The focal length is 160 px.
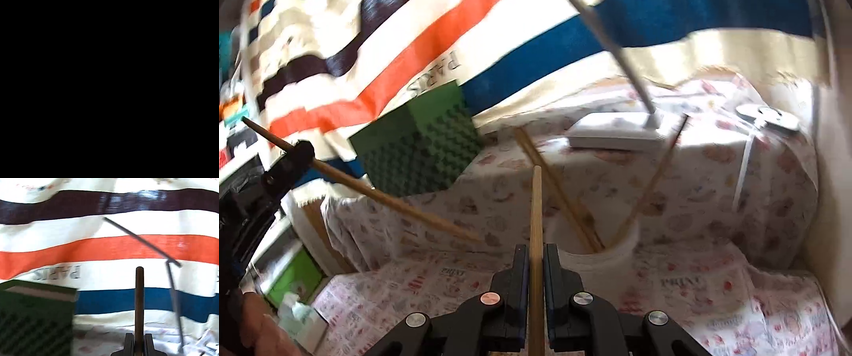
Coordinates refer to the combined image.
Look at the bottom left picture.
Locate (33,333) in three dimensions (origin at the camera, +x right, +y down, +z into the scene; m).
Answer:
(-0.142, 0.110, 0.248)

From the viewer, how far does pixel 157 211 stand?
15.60 inches

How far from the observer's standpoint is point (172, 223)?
38.7cm

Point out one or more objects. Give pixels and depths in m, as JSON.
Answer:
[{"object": "brown chopstick", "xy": [138, 304], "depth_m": 0.102}]

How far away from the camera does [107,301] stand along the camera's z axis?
0.418 metres

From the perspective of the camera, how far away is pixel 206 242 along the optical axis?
322 millimetres

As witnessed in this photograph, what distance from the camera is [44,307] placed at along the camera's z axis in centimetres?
25.1

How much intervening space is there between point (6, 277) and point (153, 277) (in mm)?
367

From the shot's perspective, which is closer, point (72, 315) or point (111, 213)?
point (72, 315)

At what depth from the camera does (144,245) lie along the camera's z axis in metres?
0.408

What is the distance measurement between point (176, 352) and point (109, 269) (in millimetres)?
274

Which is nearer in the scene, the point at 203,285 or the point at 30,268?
the point at 203,285

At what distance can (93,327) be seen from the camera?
0.405 m

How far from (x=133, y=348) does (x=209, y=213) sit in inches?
14.43

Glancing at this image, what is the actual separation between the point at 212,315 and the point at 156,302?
0.579 feet

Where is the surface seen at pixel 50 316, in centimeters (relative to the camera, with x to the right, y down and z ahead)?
(-10.3, 8.0, 25.3)

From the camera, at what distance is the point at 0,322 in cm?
23.8

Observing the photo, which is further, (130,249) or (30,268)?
(130,249)
